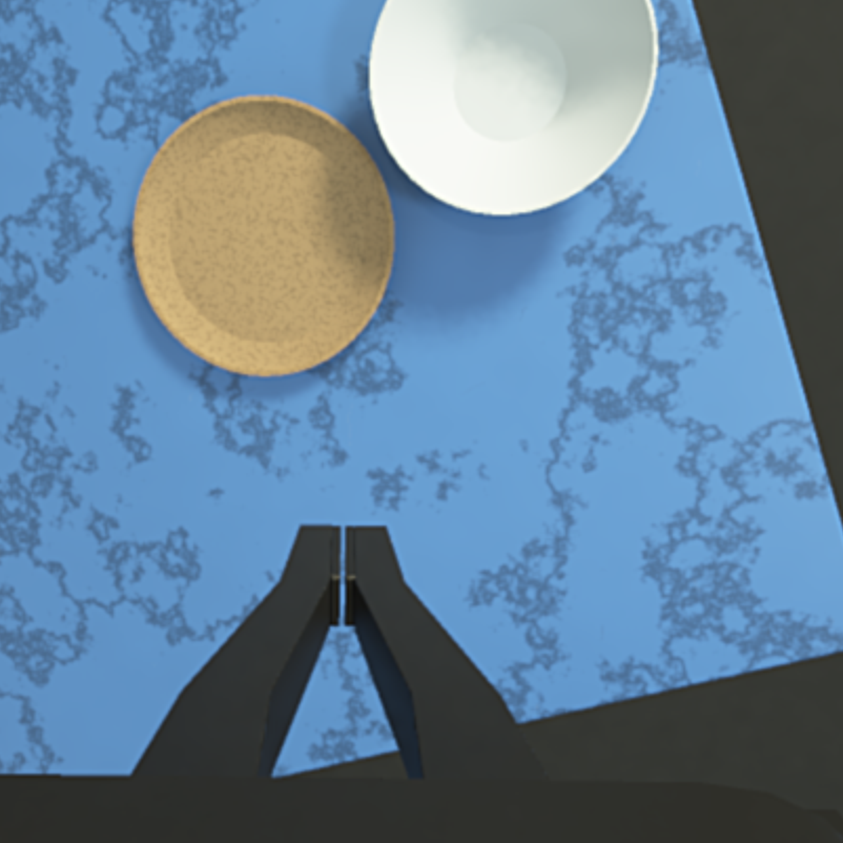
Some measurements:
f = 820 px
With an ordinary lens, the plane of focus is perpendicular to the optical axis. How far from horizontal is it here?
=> around 12 deg
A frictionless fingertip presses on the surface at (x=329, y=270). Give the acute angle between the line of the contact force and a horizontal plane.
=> around 90 deg
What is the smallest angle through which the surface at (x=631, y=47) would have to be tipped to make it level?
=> around 43 deg
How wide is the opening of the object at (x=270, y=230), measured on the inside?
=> around 14.7 centimeters
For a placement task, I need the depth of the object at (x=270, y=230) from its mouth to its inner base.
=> around 0.8 centimeters
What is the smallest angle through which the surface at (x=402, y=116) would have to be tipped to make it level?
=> around 43 deg
